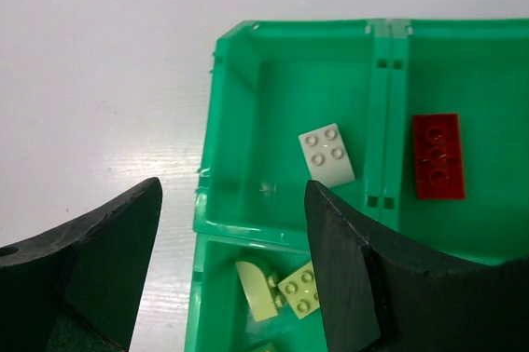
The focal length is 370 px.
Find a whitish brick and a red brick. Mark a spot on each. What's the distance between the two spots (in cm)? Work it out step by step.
Whitish brick: pixel (327, 155), depth ≈ 28.6 cm
Red brick: pixel (437, 155), depth ≈ 26.7 cm
Offset across the image ≈ 7.6 cm
Depth offset = 28.6 - 26.7 = 1.9 cm
Total distance = sqrt(offset across the image^2 + depth offset^2) = sqrt(7.6^2 + 1.9^2) = 7.8 cm
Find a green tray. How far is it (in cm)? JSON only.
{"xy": [311, 26], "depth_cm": 29.3}
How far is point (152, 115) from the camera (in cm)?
35.8
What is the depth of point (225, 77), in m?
0.262
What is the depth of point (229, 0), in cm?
35.1
